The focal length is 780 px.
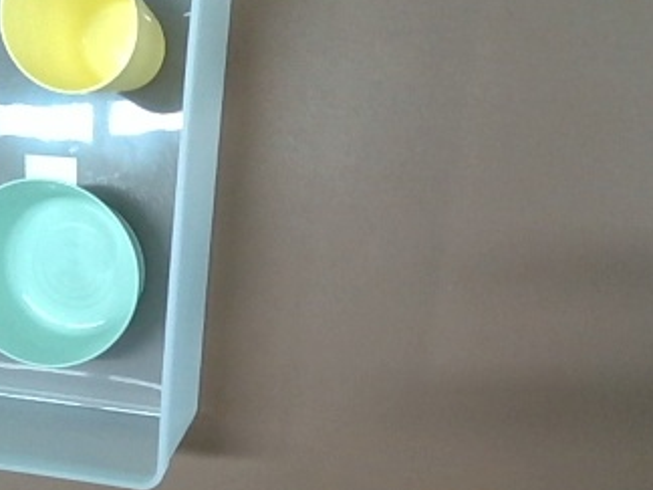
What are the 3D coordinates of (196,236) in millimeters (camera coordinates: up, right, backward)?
(4, -78, -487)

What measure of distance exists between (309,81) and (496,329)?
0.671ft

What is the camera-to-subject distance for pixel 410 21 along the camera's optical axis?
0.512 m

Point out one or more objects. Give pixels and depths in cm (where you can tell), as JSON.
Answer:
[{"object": "mint-green bowl", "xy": [47, 271], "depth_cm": 55.1}, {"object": "clear plastic bin", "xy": [190, 245]}, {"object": "yellow cup", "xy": [75, 19], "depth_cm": 51.5}]

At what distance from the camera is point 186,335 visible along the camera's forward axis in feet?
1.600

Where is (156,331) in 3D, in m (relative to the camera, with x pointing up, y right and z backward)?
(-0.061, -0.117, -0.550)

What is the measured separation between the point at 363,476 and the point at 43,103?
1.091 ft

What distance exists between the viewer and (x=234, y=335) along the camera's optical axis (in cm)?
54.3

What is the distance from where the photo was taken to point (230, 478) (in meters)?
0.552

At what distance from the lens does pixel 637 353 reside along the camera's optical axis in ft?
1.669

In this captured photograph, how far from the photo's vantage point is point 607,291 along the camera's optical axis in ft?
1.669

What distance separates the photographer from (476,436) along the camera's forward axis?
528mm

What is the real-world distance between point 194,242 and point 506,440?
0.816ft

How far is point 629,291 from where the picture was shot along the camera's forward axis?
0.507 meters

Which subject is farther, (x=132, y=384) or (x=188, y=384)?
(x=132, y=384)

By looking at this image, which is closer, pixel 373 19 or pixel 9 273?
pixel 373 19

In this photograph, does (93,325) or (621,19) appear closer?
(621,19)

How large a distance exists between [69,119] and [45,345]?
151 millimetres
